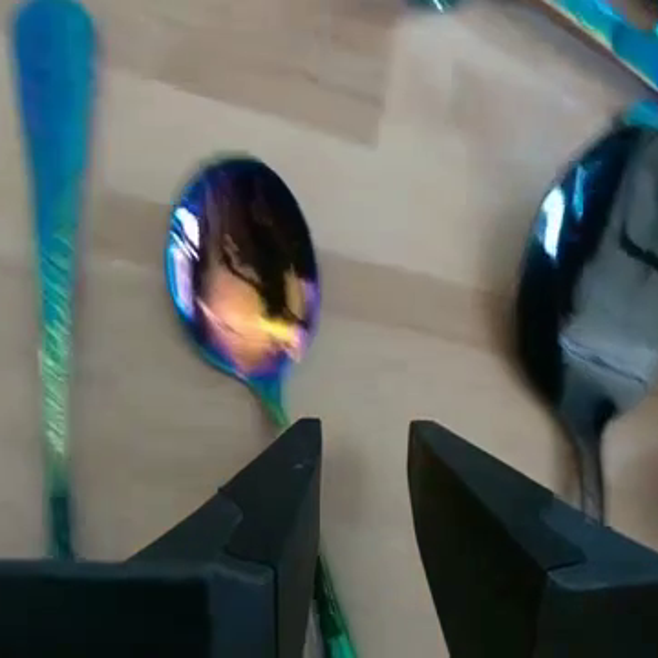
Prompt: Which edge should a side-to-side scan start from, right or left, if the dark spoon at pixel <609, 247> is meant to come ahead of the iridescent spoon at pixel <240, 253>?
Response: Right.

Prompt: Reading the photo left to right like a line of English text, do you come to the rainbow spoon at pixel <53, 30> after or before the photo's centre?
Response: Before.

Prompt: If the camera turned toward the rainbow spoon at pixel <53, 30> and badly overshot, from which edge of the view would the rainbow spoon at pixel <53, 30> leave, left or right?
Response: Right.

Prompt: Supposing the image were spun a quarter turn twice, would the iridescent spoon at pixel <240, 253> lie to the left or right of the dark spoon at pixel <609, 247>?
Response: Right.

